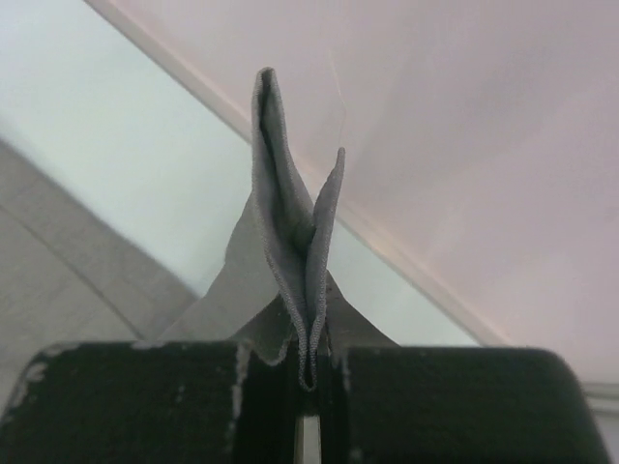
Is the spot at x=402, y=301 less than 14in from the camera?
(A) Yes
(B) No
B
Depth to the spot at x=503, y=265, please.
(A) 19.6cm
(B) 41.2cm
B
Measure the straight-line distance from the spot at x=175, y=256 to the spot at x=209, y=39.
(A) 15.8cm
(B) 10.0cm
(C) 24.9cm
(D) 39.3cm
C
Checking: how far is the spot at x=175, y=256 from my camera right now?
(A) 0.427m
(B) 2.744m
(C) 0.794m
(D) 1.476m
A
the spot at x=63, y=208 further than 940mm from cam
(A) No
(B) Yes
A
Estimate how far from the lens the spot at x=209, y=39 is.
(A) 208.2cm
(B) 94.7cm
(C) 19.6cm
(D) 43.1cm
D
